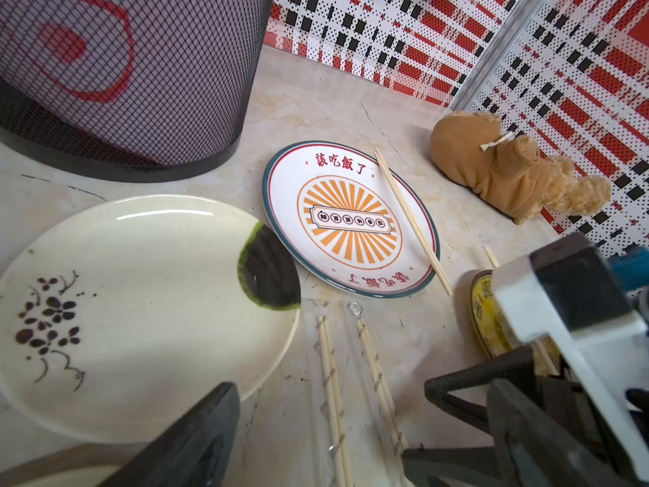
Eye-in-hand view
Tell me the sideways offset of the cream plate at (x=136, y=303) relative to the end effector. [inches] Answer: 5.4 inches left.
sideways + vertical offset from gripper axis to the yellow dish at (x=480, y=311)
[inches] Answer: 5.3 inches right; 4.6 inches down.
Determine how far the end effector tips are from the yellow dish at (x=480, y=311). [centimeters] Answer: Around 25.2 centimeters.
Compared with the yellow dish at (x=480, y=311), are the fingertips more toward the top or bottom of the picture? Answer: Bottom.
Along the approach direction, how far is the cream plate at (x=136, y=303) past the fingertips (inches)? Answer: Around 2.8 inches.
